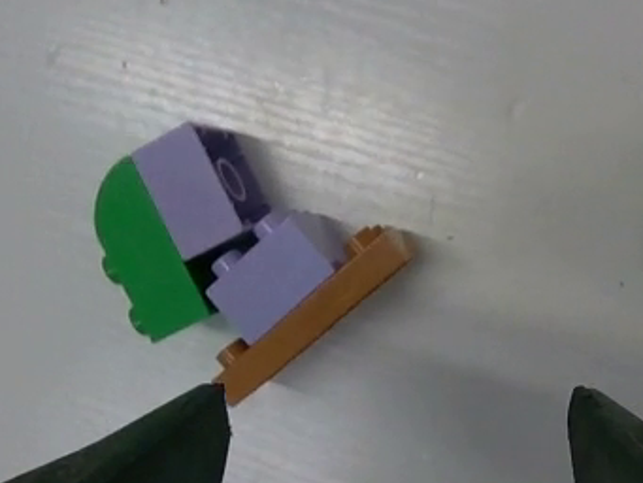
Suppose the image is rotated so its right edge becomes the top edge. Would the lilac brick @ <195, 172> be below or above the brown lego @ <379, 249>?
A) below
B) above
A
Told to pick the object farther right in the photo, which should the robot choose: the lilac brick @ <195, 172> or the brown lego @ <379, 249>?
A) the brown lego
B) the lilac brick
A
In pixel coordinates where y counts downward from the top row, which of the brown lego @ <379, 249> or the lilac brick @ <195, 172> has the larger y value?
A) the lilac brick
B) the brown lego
B
